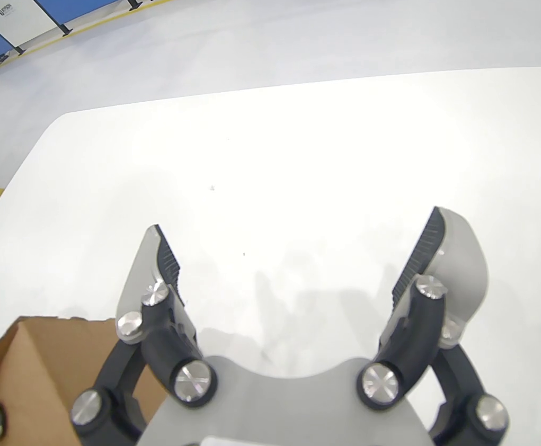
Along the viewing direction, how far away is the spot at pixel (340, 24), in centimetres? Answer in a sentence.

The z-distance from the camera to the spot at pixel (340, 24) is 151.5 cm.

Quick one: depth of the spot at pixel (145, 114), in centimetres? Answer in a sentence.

The spot at pixel (145, 114) has a depth from the camera of 46.3 cm.

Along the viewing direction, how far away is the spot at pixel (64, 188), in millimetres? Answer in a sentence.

In camera coordinates, the spot at pixel (64, 188) has a depth of 446 mm.

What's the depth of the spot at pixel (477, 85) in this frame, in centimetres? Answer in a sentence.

Relative to the camera, the spot at pixel (477, 85) sits at a depth of 27.3 cm.

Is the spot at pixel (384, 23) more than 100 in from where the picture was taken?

No

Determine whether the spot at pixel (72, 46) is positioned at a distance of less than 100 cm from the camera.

No

